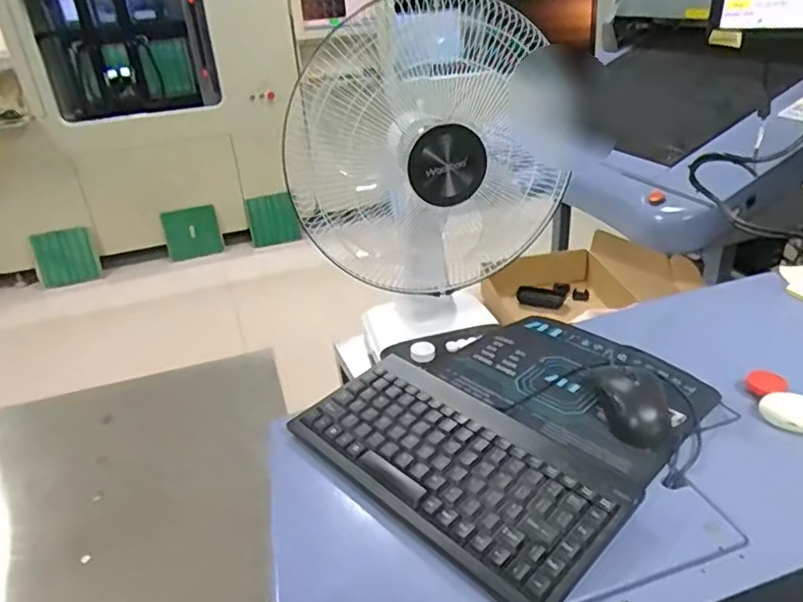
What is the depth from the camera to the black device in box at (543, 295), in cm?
136.6
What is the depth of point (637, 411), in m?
0.55
